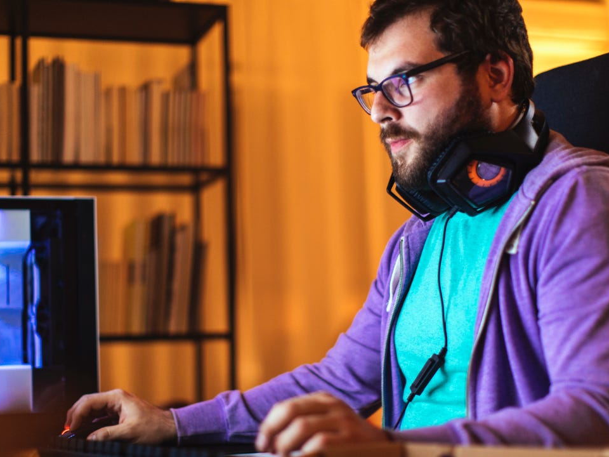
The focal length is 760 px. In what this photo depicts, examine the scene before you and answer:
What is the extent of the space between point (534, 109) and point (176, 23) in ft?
5.93

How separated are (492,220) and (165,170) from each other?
159 centimetres

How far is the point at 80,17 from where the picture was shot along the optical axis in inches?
101

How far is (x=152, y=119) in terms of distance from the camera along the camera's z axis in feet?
8.39

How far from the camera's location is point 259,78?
10.2ft

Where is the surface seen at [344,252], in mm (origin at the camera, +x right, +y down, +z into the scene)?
(167, 99, 3164)

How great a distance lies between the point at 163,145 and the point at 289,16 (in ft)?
3.01

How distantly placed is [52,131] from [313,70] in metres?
1.18

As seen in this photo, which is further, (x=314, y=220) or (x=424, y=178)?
(x=314, y=220)

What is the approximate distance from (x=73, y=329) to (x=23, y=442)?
31cm

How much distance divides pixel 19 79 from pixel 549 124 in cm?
189

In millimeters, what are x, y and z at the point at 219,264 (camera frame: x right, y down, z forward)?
(-337, 141, 3014)

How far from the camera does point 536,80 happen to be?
1306mm

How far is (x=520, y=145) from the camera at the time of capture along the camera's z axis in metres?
1.06

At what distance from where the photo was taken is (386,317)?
4.26 feet

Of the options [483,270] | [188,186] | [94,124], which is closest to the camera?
[483,270]

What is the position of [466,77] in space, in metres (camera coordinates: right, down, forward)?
(0.25, -0.24, 1.19)

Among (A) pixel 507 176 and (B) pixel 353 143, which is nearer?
(A) pixel 507 176

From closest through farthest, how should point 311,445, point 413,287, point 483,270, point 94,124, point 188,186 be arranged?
1. point 311,445
2. point 483,270
3. point 413,287
4. point 94,124
5. point 188,186

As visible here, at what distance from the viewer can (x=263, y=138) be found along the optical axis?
308 centimetres

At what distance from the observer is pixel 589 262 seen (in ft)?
2.80

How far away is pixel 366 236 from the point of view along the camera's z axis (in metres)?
3.20

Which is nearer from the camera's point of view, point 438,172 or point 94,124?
point 438,172
